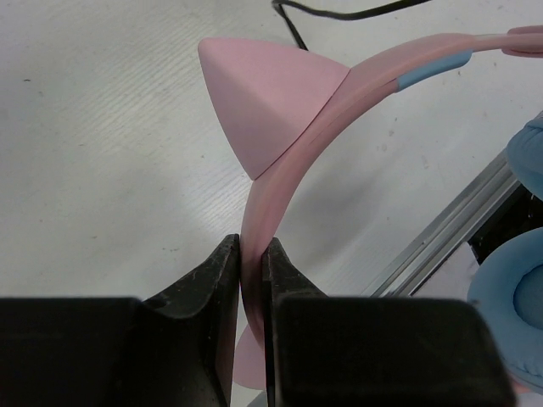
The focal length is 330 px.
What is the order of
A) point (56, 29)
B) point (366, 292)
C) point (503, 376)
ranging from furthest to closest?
point (366, 292)
point (56, 29)
point (503, 376)

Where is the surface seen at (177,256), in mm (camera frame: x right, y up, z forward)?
(-67, -38, 256)

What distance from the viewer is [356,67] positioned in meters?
0.107

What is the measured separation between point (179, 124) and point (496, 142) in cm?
33.8

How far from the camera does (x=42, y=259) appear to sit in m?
0.223

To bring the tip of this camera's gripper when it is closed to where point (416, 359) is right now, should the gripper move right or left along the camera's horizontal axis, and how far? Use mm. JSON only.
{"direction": "right", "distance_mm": 19}

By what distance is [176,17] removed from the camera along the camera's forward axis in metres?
0.231

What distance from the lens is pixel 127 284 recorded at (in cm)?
24.6

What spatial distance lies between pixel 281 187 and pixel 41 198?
187mm

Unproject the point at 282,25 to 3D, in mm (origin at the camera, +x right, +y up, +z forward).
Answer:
(14, 142, 258)

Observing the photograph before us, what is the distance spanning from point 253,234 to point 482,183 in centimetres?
34.6

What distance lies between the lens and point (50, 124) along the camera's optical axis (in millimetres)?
214

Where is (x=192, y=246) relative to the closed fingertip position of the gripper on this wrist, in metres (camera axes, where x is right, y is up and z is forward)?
(-0.051, -0.014, 0.109)

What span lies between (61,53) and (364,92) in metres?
0.204

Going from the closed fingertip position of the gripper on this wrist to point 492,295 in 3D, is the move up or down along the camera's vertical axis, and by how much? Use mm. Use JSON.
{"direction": "down", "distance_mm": 29}

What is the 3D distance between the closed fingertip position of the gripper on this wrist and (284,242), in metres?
0.139

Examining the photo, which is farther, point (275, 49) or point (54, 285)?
point (54, 285)

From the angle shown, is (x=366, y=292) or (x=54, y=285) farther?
(x=366, y=292)

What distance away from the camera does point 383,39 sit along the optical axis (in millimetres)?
292

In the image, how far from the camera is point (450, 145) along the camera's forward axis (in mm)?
337

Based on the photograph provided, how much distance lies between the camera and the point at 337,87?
0.104m

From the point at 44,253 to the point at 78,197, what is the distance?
0.142ft

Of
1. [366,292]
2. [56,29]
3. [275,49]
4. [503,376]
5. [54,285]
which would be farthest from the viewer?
[366,292]

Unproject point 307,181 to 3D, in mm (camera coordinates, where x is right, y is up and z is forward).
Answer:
(36, 21, 285)

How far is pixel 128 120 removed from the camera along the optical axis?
23.0 cm

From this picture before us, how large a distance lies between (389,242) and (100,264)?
257 mm

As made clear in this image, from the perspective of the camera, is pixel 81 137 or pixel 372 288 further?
pixel 372 288
